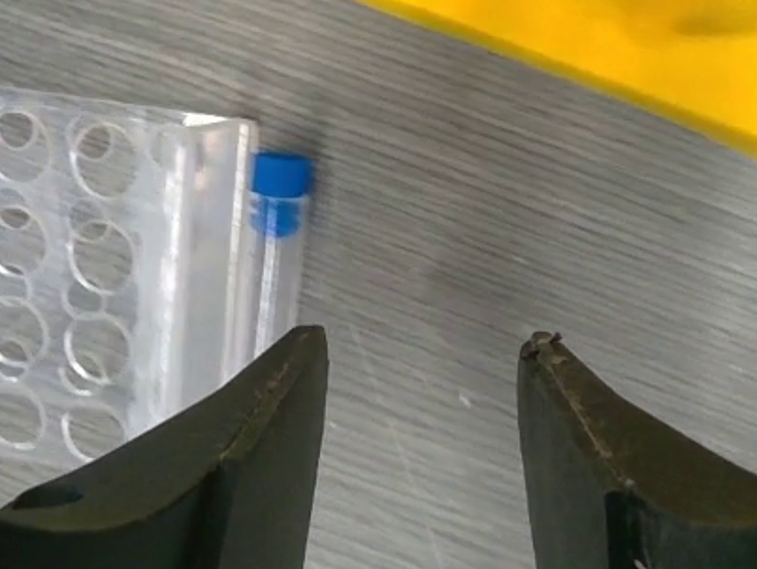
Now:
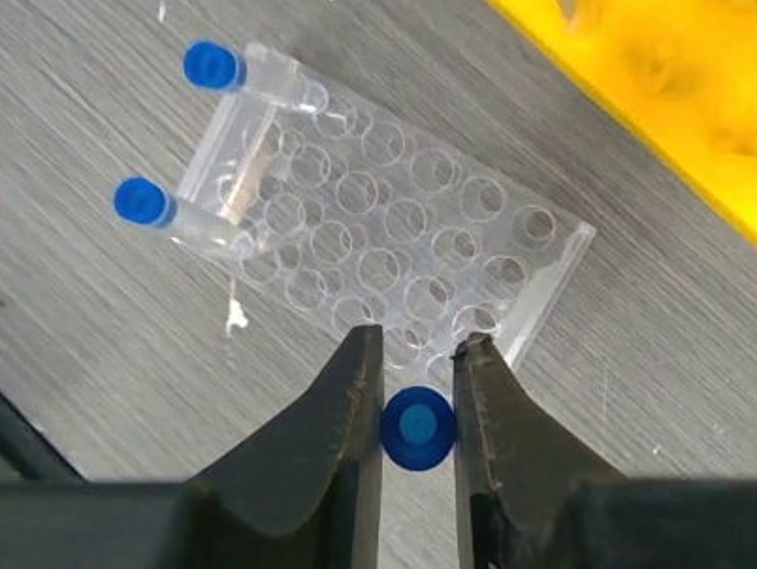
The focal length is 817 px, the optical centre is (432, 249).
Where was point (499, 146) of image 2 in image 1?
[60, 50]
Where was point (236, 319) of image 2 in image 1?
out of view
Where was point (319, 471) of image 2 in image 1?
on the gripper
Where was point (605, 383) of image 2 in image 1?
[354, 332]
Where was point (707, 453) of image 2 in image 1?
hidden
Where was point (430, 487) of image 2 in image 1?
hidden
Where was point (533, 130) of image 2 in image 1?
[93, 7]
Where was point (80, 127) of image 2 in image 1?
out of view
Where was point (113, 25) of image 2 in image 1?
out of view
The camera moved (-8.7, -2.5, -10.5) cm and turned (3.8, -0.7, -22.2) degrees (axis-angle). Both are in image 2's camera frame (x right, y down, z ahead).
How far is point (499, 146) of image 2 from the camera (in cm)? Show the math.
In image 1: (60, 50)
Lens distortion: small
Corrected for the turn = (60, 50) rotated by (-3.8, 0.7, 22.2) degrees = (169, -14)
Disparity in x = 169 - 499 = -330 px
Pixels from centre = 169 - 432 = -263 px
Depth = (focal length * move right - pixels from centre * move ahead) / disparity = (817 * (-8.7) - (-263) * (-10.5)) / (-330) = (-7107.9 - 2761.5) / (-330) = -9869.4 / (-330) = 29.9 cm
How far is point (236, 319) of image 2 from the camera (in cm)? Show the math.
In image 1: out of view, so can't triangulate
Estimated depth ≈ 32.2 cm
